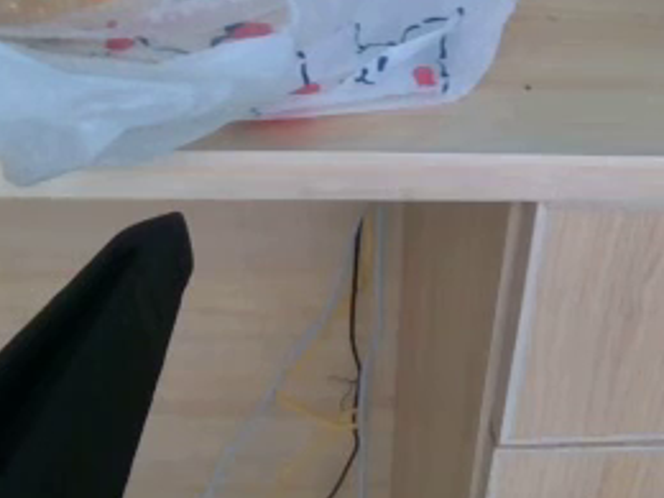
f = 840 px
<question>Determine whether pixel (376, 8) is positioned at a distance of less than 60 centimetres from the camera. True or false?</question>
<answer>true</answer>
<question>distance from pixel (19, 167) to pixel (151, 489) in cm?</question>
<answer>92.0</answer>
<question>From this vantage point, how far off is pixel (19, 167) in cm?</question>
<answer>21.4</answer>
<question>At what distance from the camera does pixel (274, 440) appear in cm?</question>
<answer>99.1</answer>
